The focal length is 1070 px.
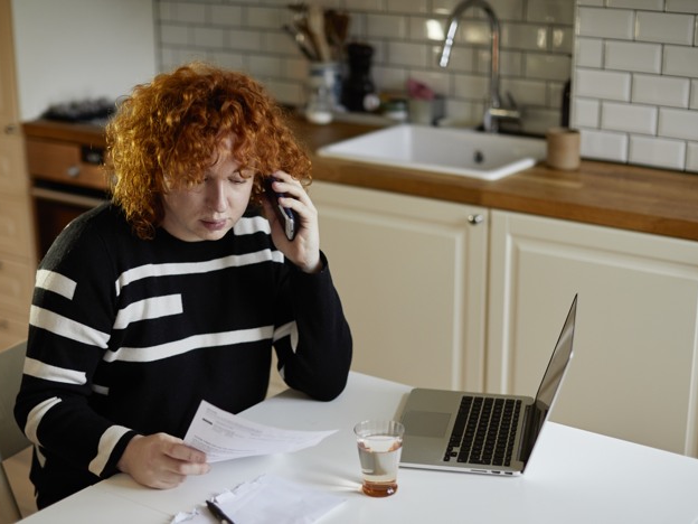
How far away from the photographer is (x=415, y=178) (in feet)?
9.84

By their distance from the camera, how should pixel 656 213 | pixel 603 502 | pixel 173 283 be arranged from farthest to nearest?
pixel 656 213, pixel 173 283, pixel 603 502

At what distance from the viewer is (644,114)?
3088mm

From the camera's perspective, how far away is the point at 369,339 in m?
3.25

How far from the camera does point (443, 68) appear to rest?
3596mm

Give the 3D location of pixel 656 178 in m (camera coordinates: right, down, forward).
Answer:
(0.86, -0.23, 3.00)

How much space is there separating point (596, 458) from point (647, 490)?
0.38 ft

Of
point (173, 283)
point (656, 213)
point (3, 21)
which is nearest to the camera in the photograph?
point (173, 283)

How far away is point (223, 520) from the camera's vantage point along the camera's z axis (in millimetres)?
1511

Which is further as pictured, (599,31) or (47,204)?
(47,204)

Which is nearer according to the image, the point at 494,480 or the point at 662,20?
the point at 494,480

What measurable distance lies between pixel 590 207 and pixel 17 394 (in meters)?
1.50

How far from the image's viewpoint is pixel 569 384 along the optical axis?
289 cm

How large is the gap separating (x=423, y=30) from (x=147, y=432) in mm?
2107

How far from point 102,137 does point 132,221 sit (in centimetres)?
182

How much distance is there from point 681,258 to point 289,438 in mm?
1366

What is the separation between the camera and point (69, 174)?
3.68 metres

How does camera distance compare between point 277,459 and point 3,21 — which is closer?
point 277,459

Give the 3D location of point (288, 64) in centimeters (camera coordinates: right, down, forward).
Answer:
(-23, -74, 397)

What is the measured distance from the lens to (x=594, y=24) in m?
3.08

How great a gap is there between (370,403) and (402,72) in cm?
198

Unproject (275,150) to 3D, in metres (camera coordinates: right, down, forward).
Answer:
(-0.13, -0.19, 1.85)

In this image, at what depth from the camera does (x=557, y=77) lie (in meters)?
3.37
